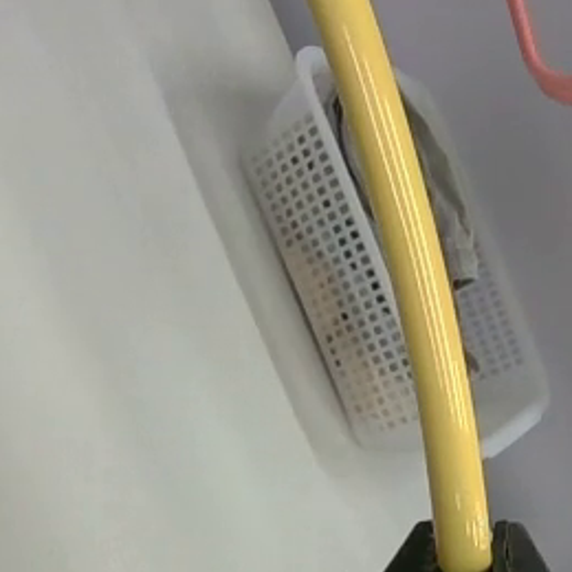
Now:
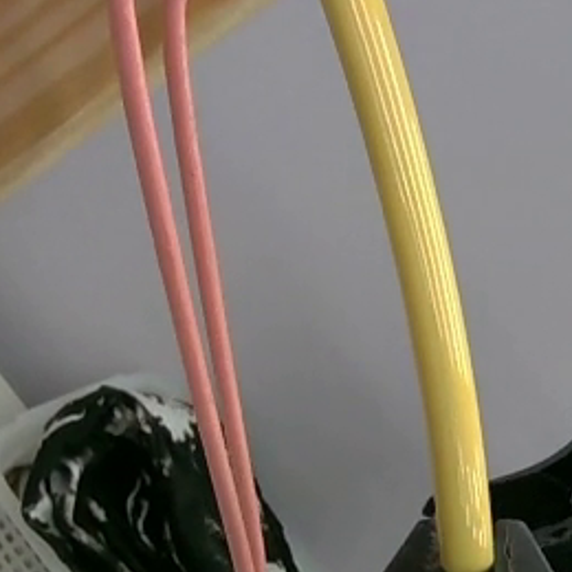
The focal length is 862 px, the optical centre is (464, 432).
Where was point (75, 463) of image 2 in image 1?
hidden
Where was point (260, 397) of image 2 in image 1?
[512, 128]
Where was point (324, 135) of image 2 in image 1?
out of view
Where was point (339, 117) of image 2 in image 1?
out of view
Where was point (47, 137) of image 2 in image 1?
out of view
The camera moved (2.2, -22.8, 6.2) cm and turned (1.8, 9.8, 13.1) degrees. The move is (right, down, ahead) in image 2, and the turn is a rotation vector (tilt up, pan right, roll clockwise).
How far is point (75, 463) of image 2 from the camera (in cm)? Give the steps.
In image 1: hidden, so can't triangulate
Depth ≈ 54.5 cm
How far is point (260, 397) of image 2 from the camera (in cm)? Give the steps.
In image 1: (512, 128)
Lens distortion: small
Corrected for the turn = (512, 128) rotated by (-1.8, -9.8, -13.1) degrees = (298, 168)
Parallax in y = 168 − 397 = -229 px
Pixels from centre = 168 − 432 = -264 px
Depth = (focal length × move down − pixels from centre × move ahead) ÷ parallax = (862 × (-22.8) − (-264) × 6.2) ÷ (-229) = (-19653.6 − (-1636.8)) ÷ (-229) = -18016.8 ÷ (-229) = 78.7 cm
